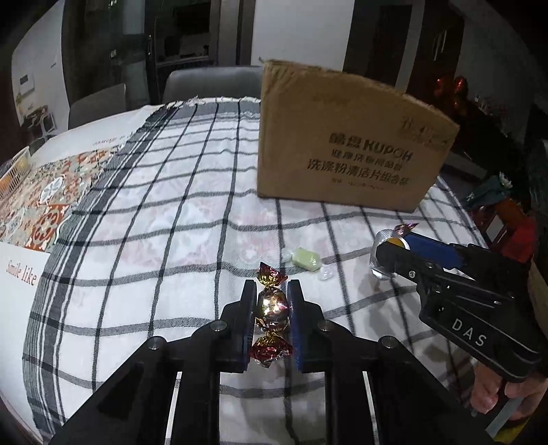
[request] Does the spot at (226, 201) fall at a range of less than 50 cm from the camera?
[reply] Yep.
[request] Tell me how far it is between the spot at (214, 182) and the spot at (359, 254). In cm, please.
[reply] 20.0 cm.
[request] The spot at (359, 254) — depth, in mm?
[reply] 212 mm.
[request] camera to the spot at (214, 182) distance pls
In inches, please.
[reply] 10.5 in.
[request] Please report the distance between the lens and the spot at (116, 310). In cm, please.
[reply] 14.6 cm.
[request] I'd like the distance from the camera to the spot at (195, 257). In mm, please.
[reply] 193 mm.
